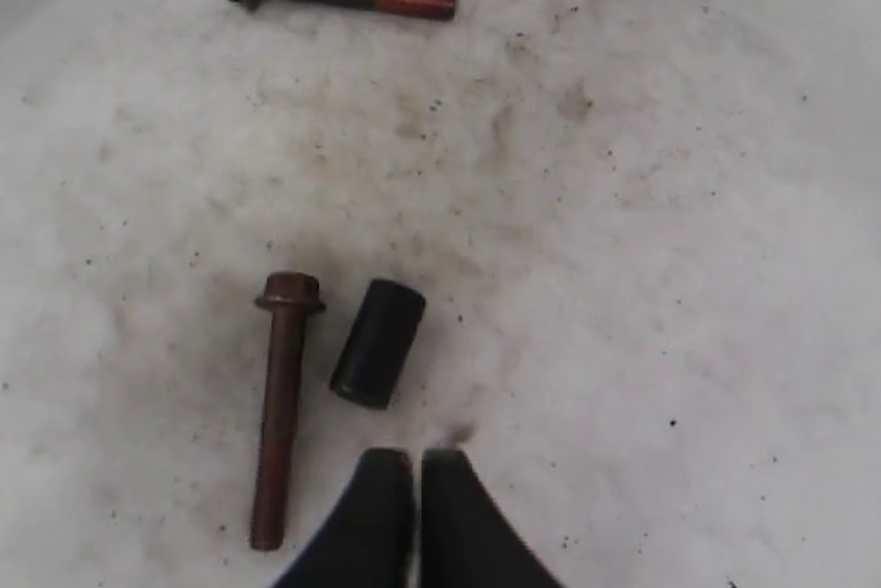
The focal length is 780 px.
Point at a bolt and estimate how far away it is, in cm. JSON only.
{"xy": [289, 296], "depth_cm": 21.7}
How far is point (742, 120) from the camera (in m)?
0.26
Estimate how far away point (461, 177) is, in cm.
24.7
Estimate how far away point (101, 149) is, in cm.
23.9
